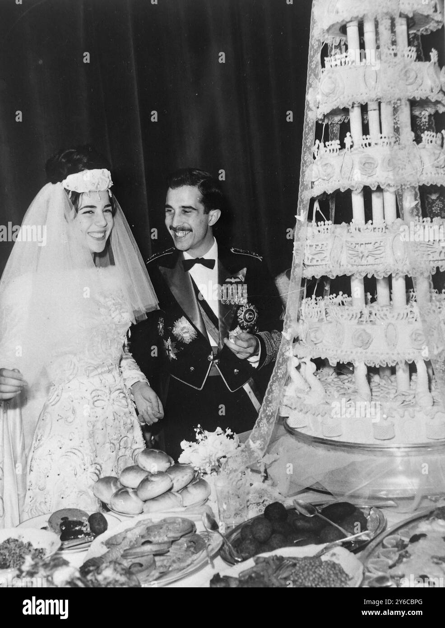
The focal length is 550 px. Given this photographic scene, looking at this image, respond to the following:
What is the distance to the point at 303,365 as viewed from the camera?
2.34 m

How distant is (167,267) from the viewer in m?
2.71

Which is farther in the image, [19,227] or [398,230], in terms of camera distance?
[19,227]

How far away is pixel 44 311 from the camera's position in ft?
8.13

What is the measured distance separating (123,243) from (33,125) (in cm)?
69

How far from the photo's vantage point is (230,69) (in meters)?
2.64

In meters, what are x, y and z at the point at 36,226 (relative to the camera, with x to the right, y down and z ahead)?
(-0.84, -0.40, 2.49)

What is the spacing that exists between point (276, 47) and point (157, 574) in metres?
2.35

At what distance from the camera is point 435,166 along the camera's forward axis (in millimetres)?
2105

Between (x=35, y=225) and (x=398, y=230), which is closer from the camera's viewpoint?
(x=398, y=230)

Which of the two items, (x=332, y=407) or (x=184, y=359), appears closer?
(x=332, y=407)

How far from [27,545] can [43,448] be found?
0.46 m

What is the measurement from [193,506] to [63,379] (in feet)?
2.67

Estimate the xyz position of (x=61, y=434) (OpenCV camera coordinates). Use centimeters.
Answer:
(-72, 54, 247)

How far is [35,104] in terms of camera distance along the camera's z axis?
2.59 m

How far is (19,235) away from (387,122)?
1.67 metres

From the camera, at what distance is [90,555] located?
6.56ft

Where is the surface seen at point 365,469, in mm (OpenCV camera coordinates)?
(562, 610, 2156)

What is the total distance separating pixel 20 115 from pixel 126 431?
1.56m

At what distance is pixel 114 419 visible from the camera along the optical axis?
8.29ft

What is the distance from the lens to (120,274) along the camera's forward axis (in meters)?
2.62
